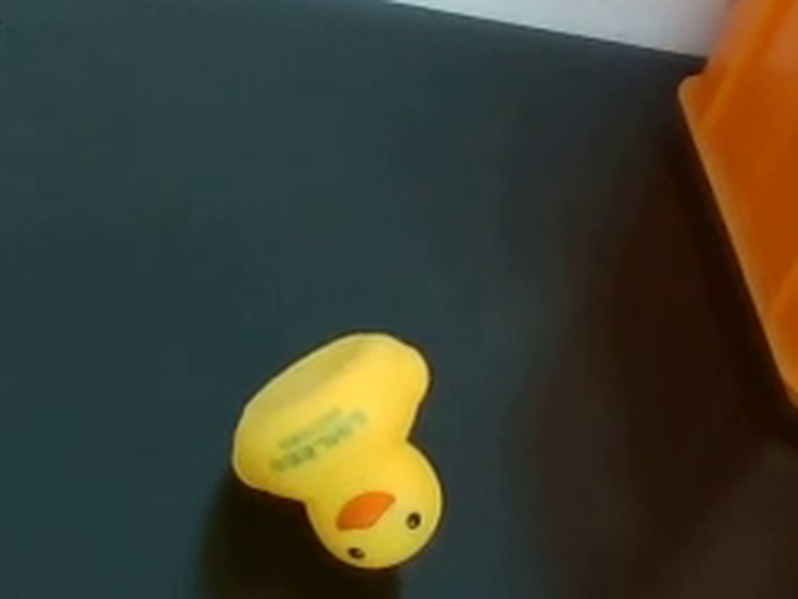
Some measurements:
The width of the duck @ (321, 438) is 4.9 cm.
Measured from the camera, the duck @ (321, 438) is 42.2 cm away.
